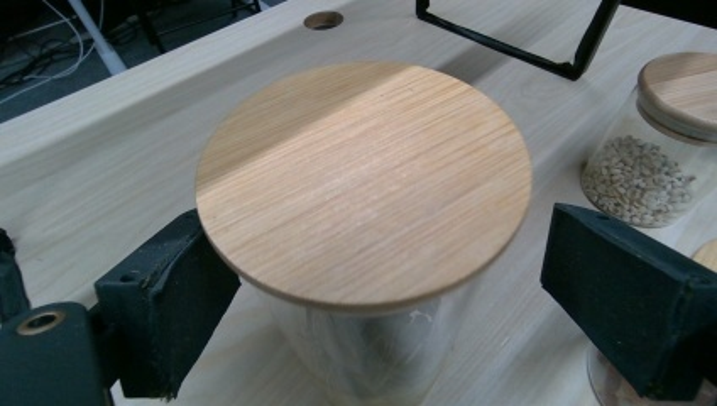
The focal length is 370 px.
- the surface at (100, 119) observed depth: 354 millimeters
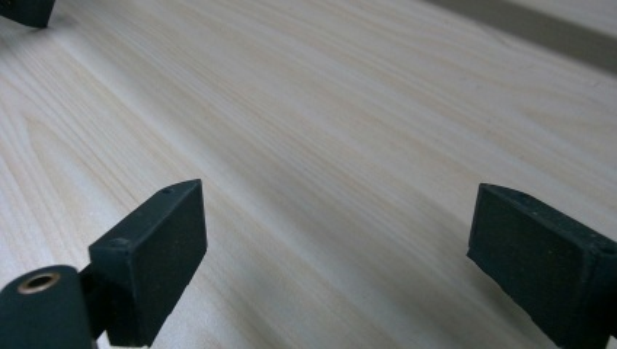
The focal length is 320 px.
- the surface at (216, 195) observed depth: 136 millimeters
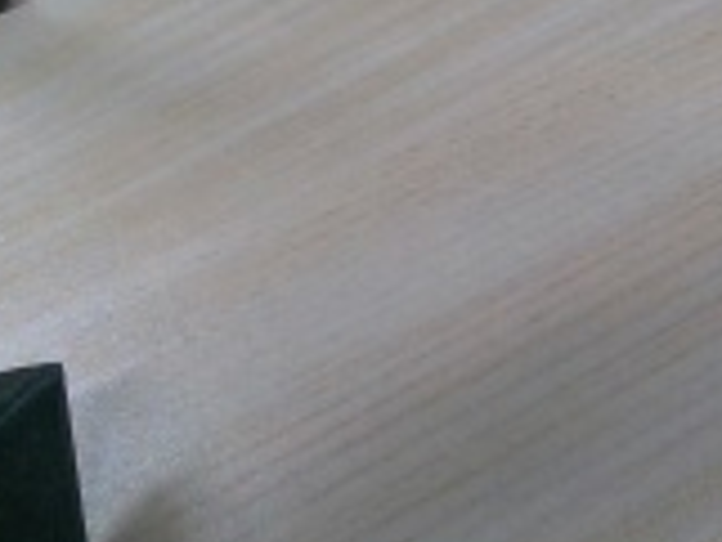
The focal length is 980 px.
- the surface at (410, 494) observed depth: 103 millimeters
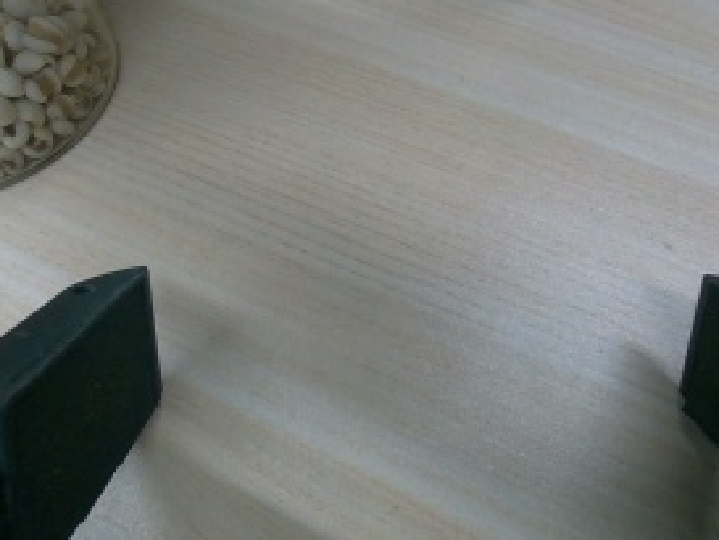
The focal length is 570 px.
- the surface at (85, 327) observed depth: 65 millimeters
